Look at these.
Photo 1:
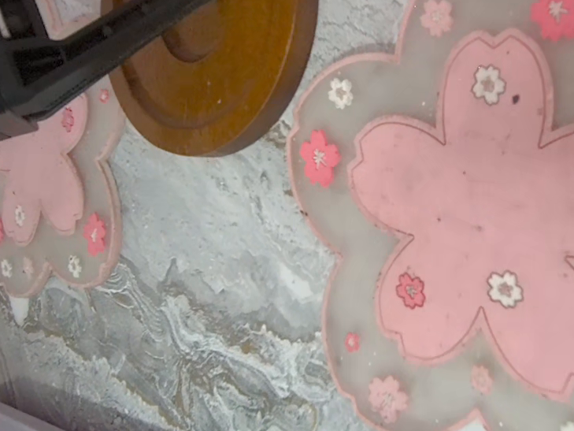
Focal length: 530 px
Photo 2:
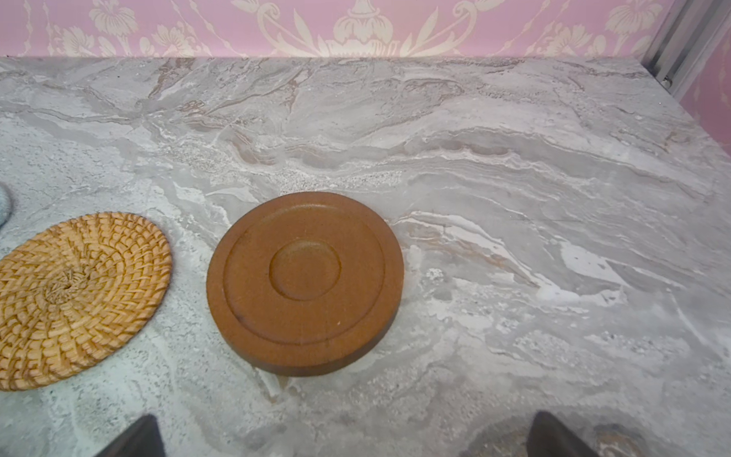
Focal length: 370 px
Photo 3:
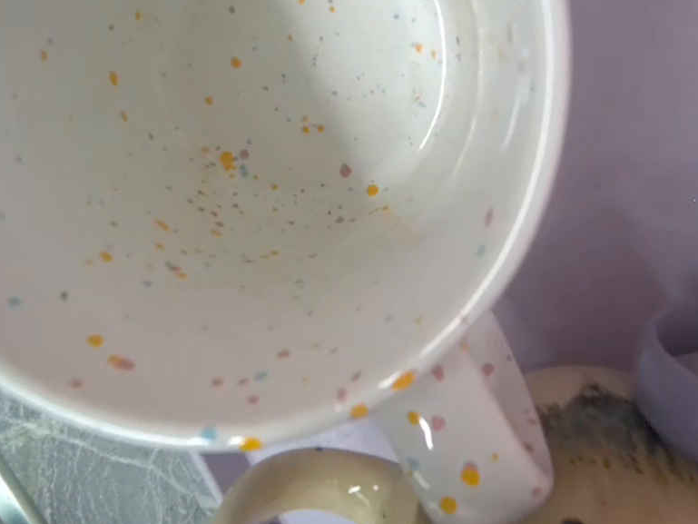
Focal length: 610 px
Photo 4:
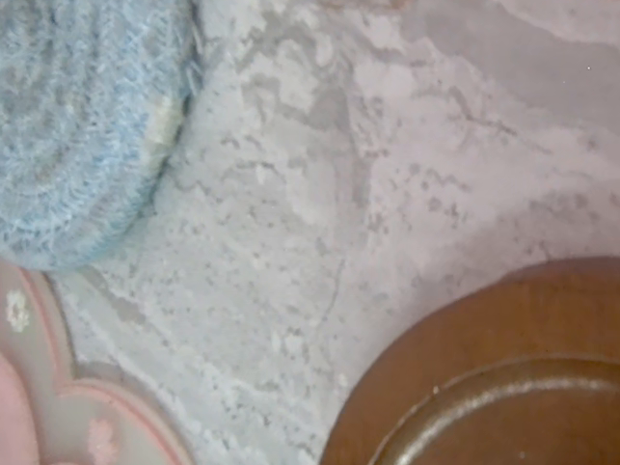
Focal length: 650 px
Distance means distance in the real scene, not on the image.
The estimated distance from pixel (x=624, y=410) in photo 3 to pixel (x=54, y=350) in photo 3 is 10.6 centimetres.
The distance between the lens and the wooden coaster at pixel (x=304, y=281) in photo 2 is 20.9 centimetres.
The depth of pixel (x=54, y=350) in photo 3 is 9.0 centimetres.
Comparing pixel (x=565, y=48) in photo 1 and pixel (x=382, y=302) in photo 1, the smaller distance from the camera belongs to pixel (x=565, y=48) in photo 1.
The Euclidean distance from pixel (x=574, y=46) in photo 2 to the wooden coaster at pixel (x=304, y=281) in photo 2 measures 39.8 centimetres.
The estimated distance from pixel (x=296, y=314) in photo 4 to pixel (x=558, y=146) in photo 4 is 6.1 centimetres.
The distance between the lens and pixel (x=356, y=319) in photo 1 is 18.5 centimetres.
